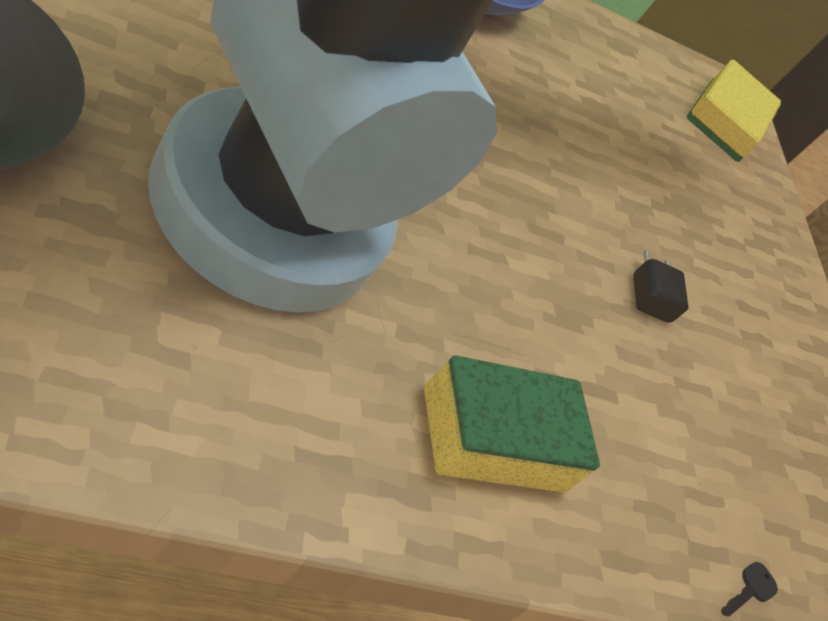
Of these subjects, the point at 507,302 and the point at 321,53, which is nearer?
the point at 321,53

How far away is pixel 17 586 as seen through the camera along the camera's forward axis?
135.1 cm

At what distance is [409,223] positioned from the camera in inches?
26.69

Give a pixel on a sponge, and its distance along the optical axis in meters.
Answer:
[509, 425], 0.570 meters

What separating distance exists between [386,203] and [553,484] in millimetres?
188

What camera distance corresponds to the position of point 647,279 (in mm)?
741

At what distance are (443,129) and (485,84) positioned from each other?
12.63 inches

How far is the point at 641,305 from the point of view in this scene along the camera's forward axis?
739mm

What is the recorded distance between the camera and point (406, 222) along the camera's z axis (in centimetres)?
67.7

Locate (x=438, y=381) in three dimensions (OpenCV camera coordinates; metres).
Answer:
(0.014, 0.040, 0.588)

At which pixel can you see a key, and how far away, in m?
(754,586), 0.640 m

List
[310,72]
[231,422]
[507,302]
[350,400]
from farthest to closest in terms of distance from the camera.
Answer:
[507,302] → [350,400] → [231,422] → [310,72]

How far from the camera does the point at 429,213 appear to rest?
694 mm

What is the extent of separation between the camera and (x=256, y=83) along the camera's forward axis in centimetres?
51.2

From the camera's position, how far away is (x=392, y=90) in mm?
472

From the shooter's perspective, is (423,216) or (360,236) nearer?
(360,236)

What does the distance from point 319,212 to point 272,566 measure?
17.4cm

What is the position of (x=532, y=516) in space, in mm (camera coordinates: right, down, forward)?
(67, 115, 590)

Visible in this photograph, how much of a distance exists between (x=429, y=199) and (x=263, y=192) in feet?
0.289
